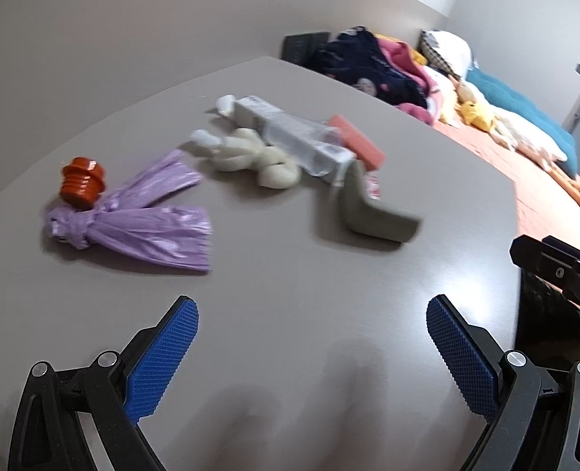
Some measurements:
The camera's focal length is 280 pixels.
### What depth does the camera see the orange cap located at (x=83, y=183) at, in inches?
6.8

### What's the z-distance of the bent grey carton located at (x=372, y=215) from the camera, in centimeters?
20.1

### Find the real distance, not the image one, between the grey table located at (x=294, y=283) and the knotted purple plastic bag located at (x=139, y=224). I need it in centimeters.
11.5

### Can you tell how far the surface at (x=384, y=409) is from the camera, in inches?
5.5

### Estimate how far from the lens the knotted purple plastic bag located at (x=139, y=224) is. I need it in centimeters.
17.6

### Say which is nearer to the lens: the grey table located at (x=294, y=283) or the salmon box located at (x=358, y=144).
grey table

